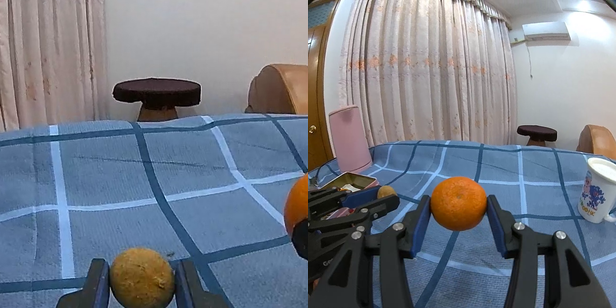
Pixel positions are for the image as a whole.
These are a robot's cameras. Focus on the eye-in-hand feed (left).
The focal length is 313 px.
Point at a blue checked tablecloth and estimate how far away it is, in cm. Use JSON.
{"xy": [85, 184], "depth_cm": 34.4}
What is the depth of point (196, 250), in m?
0.26
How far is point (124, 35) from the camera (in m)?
2.35
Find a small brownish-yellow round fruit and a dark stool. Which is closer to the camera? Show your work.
Small brownish-yellow round fruit: at (142, 281), depth ≈ 11.0 cm
Dark stool: at (156, 95), depth ≈ 197.3 cm
Compare the depths: 11.0 < 197.3
Closer: small brownish-yellow round fruit
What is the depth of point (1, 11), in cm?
119.3
